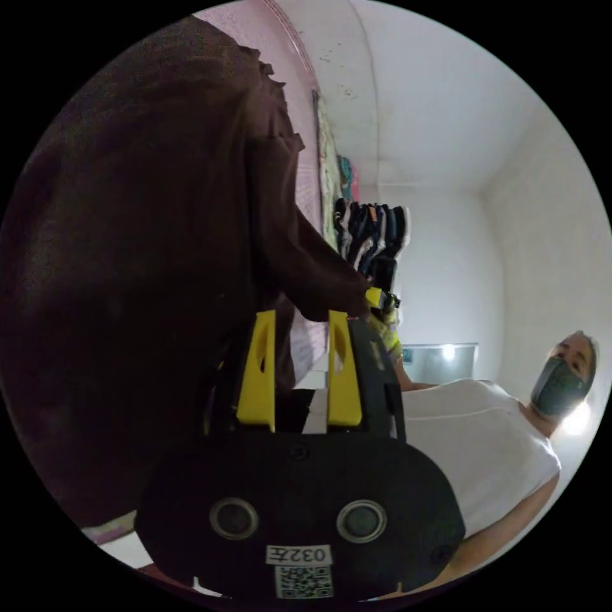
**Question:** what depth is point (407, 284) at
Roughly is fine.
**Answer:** 7 feet.

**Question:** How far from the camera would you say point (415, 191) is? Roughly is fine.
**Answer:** 7 feet.

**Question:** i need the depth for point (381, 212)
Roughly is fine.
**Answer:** 3 feet.

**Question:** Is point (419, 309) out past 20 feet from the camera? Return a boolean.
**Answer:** False

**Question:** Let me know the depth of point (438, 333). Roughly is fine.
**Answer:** 7 feet.

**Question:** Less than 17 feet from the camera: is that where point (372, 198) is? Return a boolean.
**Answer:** True

